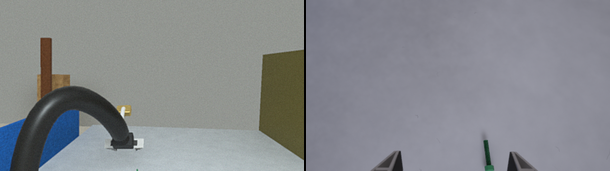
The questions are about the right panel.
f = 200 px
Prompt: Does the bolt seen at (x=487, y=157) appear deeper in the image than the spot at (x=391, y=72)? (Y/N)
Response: N

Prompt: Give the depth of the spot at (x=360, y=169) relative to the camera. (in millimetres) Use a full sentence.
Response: The z-distance from the camera to the spot at (x=360, y=169) is 230 millimetres.

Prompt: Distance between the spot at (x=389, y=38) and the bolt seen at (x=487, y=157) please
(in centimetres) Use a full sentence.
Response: The distance from the spot at (x=389, y=38) to the bolt seen at (x=487, y=157) is 24.1 centimetres.

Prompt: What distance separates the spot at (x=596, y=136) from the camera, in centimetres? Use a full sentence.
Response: Relative to the camera, the spot at (x=596, y=136) sits at a depth of 26.7 centimetres.

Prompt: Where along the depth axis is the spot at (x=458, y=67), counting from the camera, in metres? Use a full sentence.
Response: Measured from the camera, the spot at (x=458, y=67) is 0.315 metres away.

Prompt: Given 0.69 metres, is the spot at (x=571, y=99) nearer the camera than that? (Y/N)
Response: Y

